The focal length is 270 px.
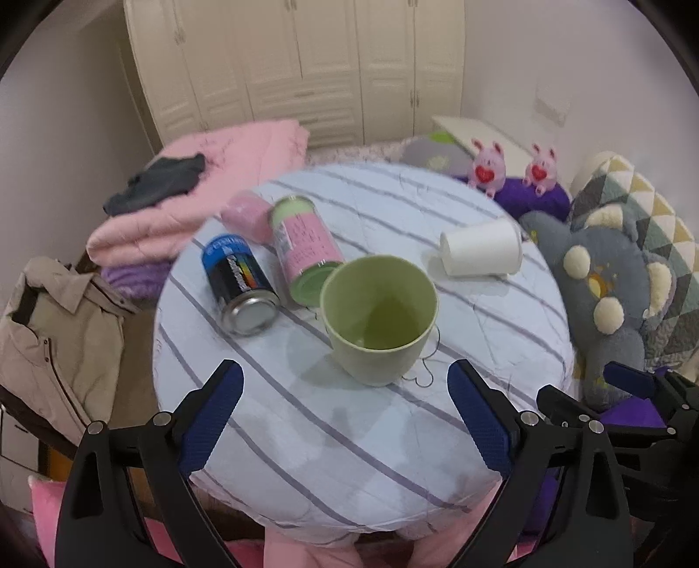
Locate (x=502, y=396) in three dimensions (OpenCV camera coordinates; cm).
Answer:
(5.6, 3.9, 7.8)

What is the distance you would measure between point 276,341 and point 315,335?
41 mm

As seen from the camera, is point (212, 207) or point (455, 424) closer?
point (455, 424)

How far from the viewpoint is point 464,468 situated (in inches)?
6.87

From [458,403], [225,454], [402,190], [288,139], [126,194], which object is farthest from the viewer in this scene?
[288,139]

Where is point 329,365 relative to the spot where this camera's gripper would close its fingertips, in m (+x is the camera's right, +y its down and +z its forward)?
(-0.013, 0.039, 0.118)

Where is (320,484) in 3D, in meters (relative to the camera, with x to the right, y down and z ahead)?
(-0.019, 0.162, 0.178)

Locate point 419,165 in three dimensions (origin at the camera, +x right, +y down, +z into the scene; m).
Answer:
(0.350, -0.561, 1.118)

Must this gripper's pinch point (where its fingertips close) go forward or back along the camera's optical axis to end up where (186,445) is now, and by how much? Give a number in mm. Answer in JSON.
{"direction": "back", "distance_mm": 71}

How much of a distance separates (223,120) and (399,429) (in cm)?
211.2

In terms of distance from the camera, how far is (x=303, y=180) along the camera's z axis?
466mm

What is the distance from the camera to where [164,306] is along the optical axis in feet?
1.02

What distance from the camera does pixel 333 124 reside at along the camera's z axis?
1.71m

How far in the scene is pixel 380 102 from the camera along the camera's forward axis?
160.2 centimetres

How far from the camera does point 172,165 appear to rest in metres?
0.91

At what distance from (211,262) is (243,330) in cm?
8.6

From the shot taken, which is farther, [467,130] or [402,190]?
[467,130]

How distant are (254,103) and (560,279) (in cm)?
200.1

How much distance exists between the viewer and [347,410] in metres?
0.22

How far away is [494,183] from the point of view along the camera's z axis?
611mm

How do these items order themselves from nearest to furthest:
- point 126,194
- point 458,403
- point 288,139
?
point 458,403 → point 126,194 → point 288,139

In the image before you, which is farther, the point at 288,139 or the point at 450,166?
the point at 288,139

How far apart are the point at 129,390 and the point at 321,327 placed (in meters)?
0.65

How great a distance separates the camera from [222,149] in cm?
103.6

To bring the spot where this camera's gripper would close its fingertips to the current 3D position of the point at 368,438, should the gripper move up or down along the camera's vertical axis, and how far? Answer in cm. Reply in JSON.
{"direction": "down", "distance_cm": 9.3}

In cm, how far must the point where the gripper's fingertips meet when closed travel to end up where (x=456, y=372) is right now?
5.5

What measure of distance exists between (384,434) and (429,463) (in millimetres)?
48
